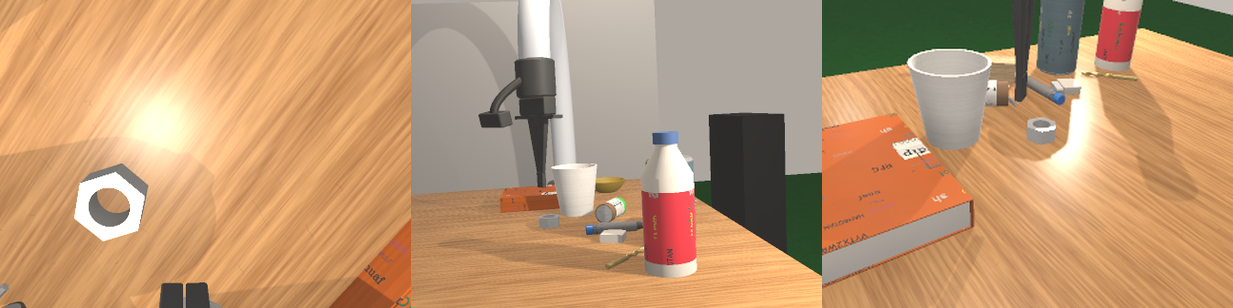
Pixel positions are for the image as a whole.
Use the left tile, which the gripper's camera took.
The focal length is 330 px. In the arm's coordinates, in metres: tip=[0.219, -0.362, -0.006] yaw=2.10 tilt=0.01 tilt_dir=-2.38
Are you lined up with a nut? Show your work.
Nut: pixel (100, 216)
Going straight down, the gripper lands at: (184, 221)
Gap right in the picture ~ -0.043 m
Gap up in the picture ~ 0.007 m
Picture right, in the arm's axes = (cos(yaw), sin(yaw)) = (cos(2.10), sin(2.10)) = (-0.505, 0.863)
Picture up, in the arm's axes = (-sin(yaw), cos(yaw)) = (-0.863, -0.505)
Move = gap right * picture right + gap up * picture up = -0.043 * (-0.505, 0.863) + 0.007 * (-0.863, -0.505) = (0.016, -0.041) m
Goal = tip + move = (0.219, -0.362) + (0.016, -0.041) = (0.235, -0.403) m
Length of the move = sqrt(0.016**2 + (-0.041)**2) = 0.044 m
Lined up (within 0.02 m)? 0.044 >= 0.02, so no
